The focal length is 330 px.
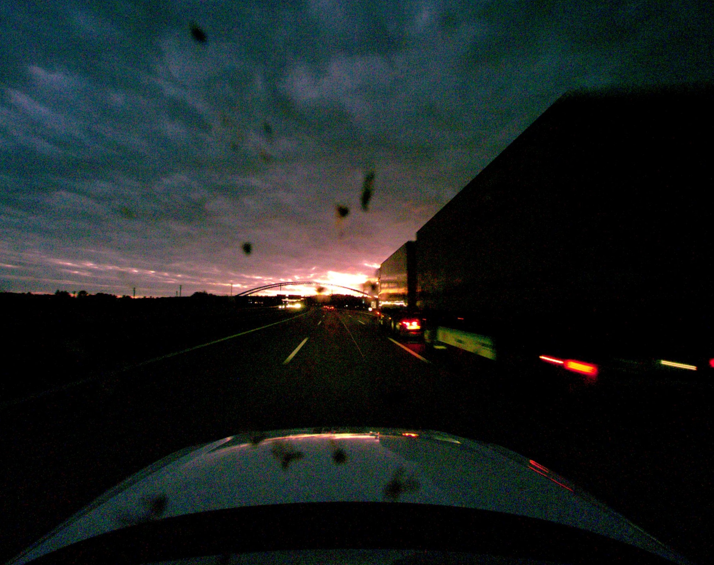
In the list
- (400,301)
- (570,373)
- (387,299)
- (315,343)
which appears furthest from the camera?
(387,299)

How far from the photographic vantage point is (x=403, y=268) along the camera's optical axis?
44.8 ft

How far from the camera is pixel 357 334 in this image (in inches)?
669

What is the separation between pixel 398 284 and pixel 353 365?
6989mm

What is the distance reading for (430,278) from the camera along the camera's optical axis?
9746mm

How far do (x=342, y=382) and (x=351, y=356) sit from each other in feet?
10.9

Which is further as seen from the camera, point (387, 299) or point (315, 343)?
point (387, 299)

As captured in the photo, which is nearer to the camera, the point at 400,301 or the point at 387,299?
the point at 400,301

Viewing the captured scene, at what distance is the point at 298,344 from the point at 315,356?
3.09 m

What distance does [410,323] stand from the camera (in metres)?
12.5

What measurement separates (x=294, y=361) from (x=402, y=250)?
277 inches

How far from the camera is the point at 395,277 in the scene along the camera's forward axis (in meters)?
15.3

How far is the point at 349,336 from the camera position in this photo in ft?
51.7

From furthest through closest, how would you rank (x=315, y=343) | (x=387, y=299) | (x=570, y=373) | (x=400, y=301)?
(x=387, y=299)
(x=400, y=301)
(x=315, y=343)
(x=570, y=373)

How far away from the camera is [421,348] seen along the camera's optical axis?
36.4 feet

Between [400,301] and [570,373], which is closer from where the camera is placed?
[570,373]

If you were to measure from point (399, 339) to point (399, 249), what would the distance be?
3836 millimetres

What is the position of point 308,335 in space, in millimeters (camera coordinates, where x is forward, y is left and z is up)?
(16324, 2460, -2647)

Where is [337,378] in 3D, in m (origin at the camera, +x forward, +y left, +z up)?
(6.71, 0.40, -1.95)

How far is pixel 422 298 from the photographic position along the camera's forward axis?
39.2 feet

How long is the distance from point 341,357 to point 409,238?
5352 millimetres

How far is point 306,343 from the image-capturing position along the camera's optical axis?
13014mm

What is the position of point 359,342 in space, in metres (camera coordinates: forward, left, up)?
(12.98, -0.09, -2.36)
